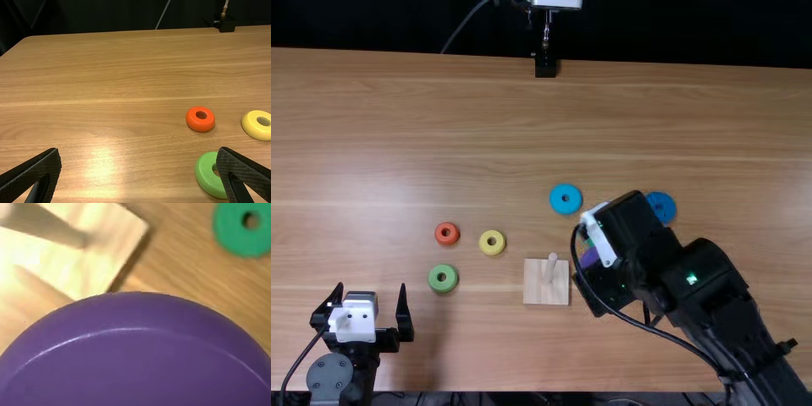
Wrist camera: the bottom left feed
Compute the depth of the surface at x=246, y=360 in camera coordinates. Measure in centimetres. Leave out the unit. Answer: 7.7
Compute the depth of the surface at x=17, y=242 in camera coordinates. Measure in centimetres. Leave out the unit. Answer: 28.8
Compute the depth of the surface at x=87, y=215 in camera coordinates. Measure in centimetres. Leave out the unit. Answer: 28.0
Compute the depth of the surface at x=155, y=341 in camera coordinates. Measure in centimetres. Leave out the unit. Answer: 7.3
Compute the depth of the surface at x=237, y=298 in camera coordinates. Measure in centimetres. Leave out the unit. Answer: 30.6
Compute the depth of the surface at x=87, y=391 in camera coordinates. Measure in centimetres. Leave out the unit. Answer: 7.7
